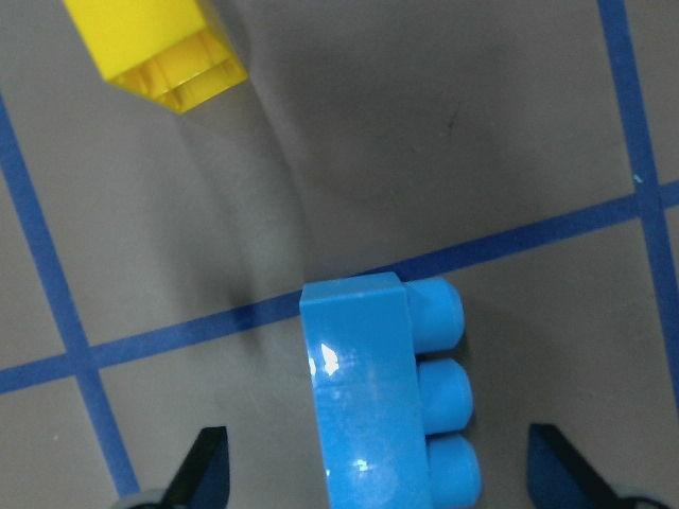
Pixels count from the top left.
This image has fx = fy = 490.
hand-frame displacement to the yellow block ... left: 3 in, then up: 5 in, then back: 0 in
